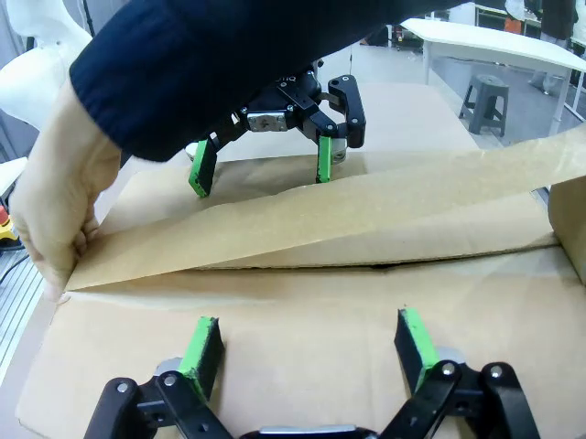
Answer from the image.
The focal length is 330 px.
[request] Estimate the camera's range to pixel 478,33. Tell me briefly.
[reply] From the lens, pixel 478,33 is about 119.4 centimetres away.
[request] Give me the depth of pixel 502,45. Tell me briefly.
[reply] Looking through the camera, pixel 502,45 is about 101.7 centimetres away.
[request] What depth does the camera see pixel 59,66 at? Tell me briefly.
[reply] The camera is separated from pixel 59,66 by 48.7 centimetres.
